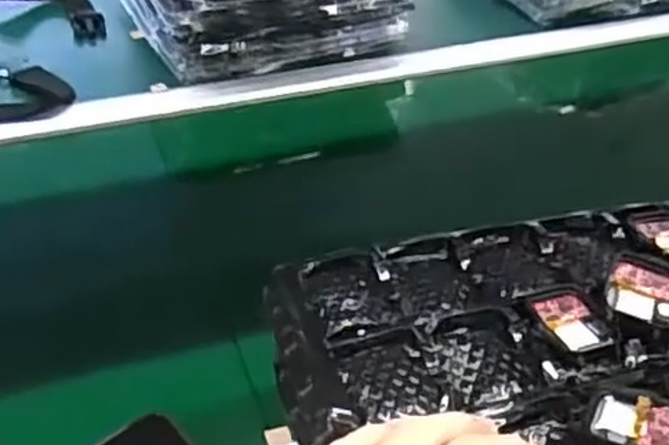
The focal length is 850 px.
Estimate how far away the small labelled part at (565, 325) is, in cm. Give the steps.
Edge pixels: (548, 294), (593, 350)
Physical span ≈ 3.7 cm
Span in the image = √((593 − 548)² + (350 − 294)²) = 72 px
Depth = focal length × physical span / span in the image = 850 × 3.7 / 72 = 43.7 cm
